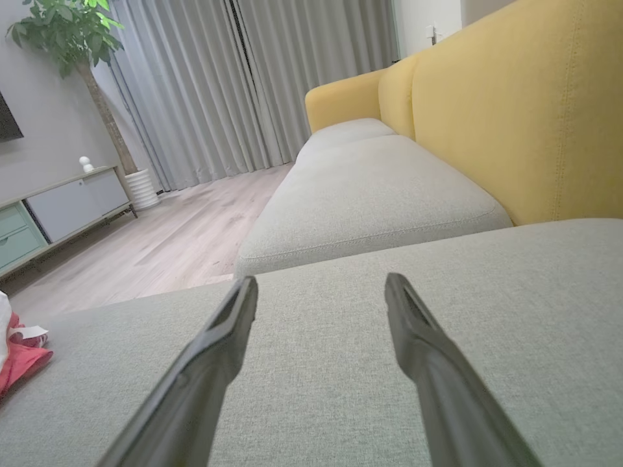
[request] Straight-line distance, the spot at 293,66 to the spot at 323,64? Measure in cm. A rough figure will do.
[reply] 31 cm
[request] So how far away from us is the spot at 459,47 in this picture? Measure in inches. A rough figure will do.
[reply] 34 in
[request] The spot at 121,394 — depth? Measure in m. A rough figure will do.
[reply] 0.28 m
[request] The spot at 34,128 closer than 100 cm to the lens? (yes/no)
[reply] No
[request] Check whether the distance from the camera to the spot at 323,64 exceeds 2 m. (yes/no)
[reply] Yes
